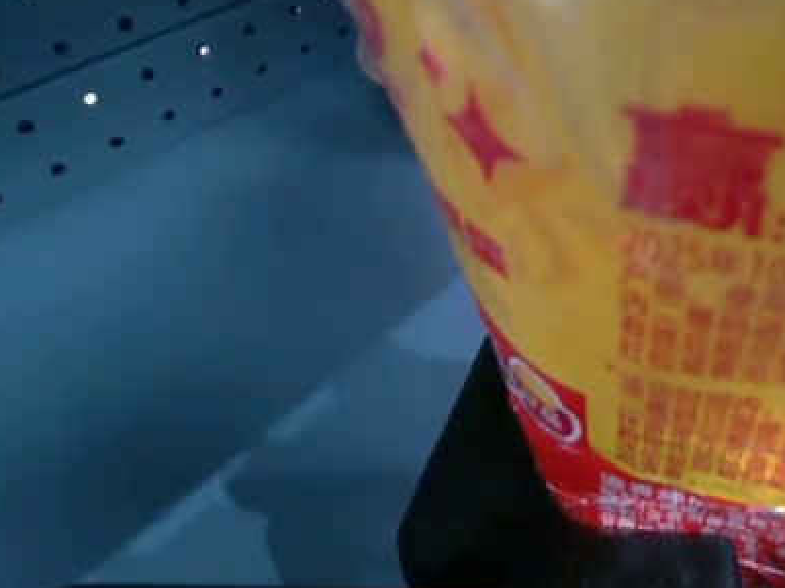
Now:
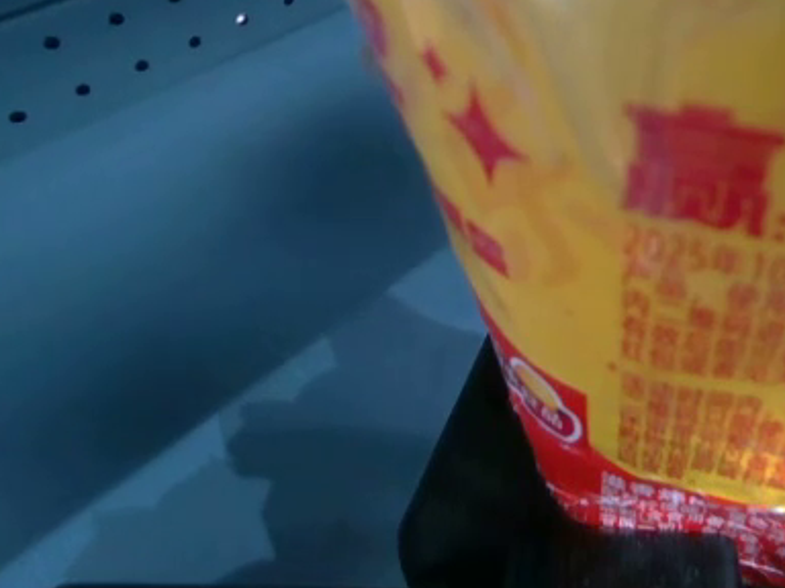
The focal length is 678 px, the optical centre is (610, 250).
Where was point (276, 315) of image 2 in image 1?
[276, 361]
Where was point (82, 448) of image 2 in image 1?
[89, 498]
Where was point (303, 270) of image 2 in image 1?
[301, 316]
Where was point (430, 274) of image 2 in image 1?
[425, 315]
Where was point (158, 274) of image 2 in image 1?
[161, 325]
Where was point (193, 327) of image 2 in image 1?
[195, 376]
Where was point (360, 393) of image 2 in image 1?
[359, 434]
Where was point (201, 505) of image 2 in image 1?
[205, 550]
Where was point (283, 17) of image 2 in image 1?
[277, 72]
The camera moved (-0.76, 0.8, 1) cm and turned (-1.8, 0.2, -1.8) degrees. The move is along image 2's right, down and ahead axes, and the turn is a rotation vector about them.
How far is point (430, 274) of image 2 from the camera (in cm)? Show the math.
Match in image 1: (425, 315)
Lens distortion: small
Without the rotation = (425, 315) rotated by (1.8, -0.2, 1.8) degrees = (421, 288)
Parallax in y = 288 - 274 = 14 px
Pixels from centre = 288 - 250 = 38 px
Depth = (focal length · move down - pixels from centre · move ahead) / parallax = (678 · 0.8 - 38 · 1) / 14 = (542.4 - 38) / 14 = 504.4 / 14 = 36.0 cm
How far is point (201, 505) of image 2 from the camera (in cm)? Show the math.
Match in image 1: (205, 550)
Lens distortion: small
Without the rotation = (205, 550) rotated by (1.8, -0.2, 1.8) degrees = (198, 513)
Parallax in y = 513 - 505 = 8 px, too small to triangulate
Estimated depth ≈ 28.7 cm
